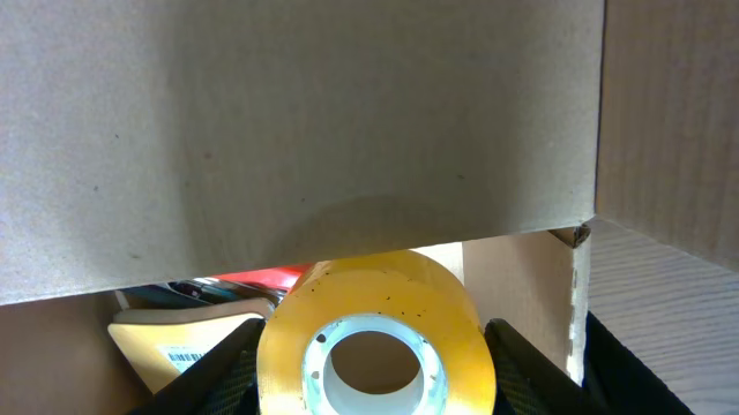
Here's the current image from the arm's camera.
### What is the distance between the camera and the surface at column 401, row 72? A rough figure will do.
0.07 m

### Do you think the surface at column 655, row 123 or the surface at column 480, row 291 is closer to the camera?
the surface at column 655, row 123

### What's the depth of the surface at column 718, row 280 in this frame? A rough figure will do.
0.21 m

